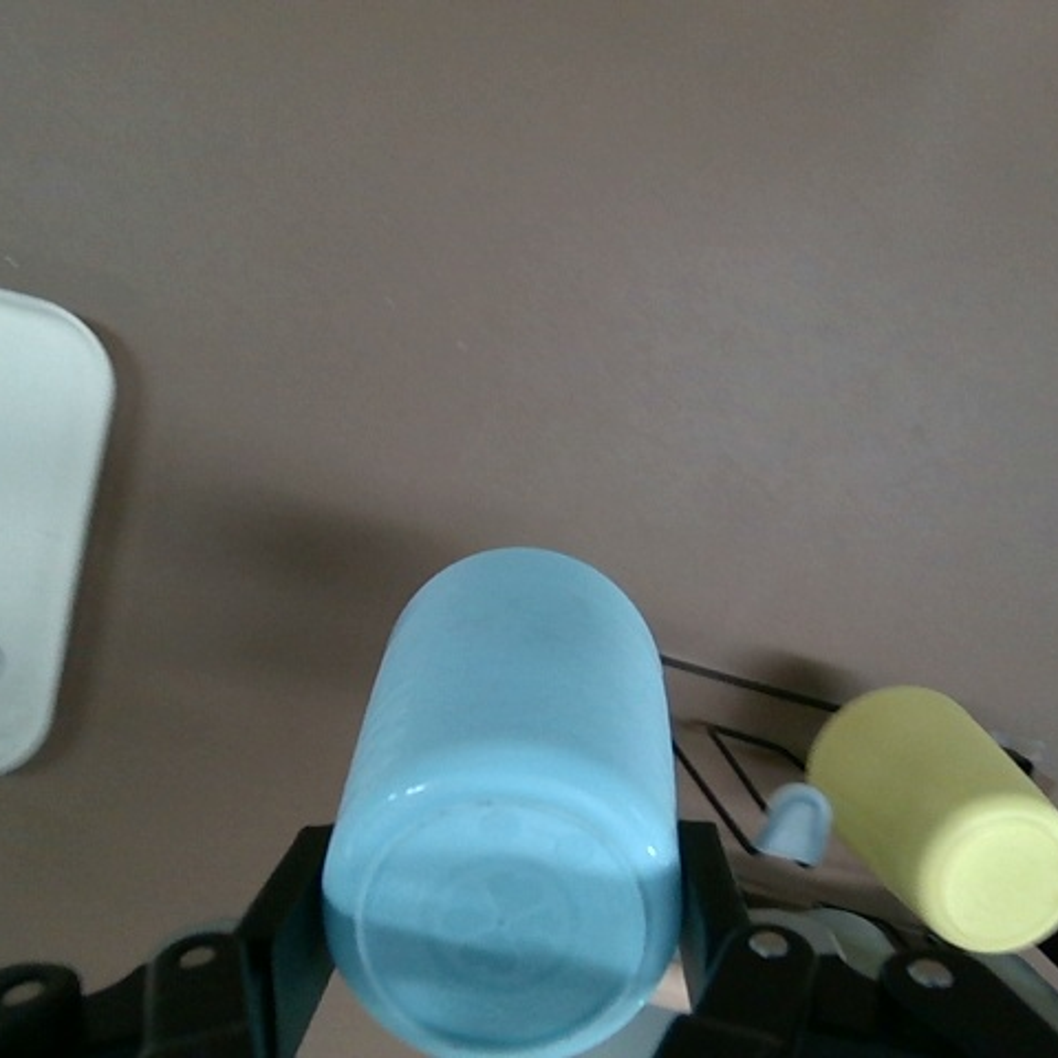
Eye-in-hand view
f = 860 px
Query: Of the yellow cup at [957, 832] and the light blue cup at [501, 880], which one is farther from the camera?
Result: The yellow cup.
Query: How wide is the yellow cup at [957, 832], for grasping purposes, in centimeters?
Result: 6.2 cm.
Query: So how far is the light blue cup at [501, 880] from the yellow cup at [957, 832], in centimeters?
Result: 20.4 cm.
